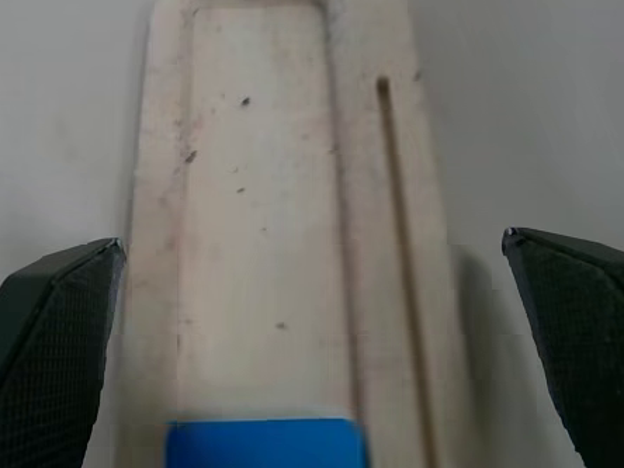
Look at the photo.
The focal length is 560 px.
- Give a pixel on a wooden tray, and its distance along the optical axis in cm.
- <283, 166>, 11.8 cm
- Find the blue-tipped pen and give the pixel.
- I can't find the blue-tipped pen in this picture.
